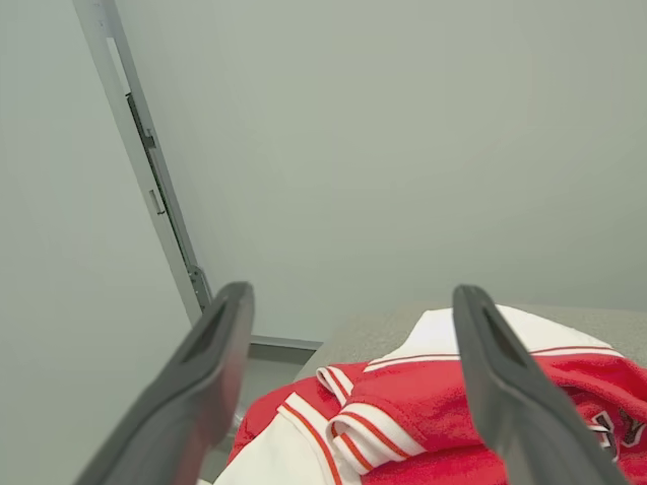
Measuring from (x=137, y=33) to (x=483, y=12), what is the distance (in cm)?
52.7

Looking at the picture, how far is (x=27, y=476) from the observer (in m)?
0.545

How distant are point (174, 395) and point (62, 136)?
0.568m

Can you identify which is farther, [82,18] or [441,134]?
[441,134]

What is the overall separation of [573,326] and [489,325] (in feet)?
1.244

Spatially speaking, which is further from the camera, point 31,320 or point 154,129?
point 154,129

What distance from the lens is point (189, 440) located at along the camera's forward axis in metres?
0.074

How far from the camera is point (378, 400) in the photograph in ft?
0.850

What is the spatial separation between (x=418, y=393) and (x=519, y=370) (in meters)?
0.183

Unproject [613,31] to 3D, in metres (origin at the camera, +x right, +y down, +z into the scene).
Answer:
(0.333, -0.242, 0.569)

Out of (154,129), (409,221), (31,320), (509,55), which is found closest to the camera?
(31,320)

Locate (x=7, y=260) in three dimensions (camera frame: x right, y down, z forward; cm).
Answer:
(-32.7, 1.8, 51.2)

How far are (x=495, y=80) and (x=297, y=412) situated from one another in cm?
50.7

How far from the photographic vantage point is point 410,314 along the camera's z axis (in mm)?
493

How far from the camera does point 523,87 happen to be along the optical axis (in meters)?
0.631

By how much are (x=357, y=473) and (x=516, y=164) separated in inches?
21.00

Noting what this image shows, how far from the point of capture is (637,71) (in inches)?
22.70

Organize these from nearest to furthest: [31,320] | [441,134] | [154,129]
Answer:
1. [31,320]
2. [441,134]
3. [154,129]

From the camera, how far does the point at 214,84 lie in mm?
792

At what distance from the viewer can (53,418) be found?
1.864 ft

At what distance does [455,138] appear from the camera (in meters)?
0.688

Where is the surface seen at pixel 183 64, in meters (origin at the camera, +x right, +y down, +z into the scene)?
(-0.220, -0.280, 0.796)

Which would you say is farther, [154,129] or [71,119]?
[154,129]
